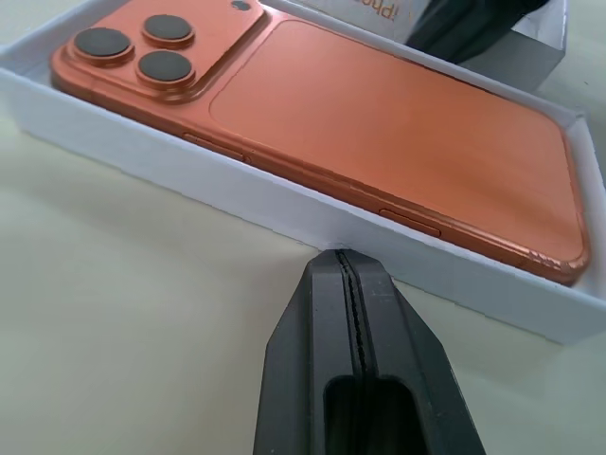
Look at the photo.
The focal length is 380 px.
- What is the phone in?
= The phone is in an open, shallow white box.
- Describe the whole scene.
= An orange phone lies back-up in an open white box on a pale surface, with its round camera lenses at the left end. Part of another white box with lettering on it is behind, next to a dark object at the top. A dark gripper finger reaches in from the bottom, its tip by the near side of the phone's box.
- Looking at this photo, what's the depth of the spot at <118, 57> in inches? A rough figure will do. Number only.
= 4
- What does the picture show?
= A dark gripper is up against the side of an open white box holding an orange phone, with another white box behind it.
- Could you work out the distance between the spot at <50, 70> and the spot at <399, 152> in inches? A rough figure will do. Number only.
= 4
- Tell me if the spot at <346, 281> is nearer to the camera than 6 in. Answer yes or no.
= Yes.
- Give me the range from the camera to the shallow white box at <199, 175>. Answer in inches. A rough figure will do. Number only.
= 4
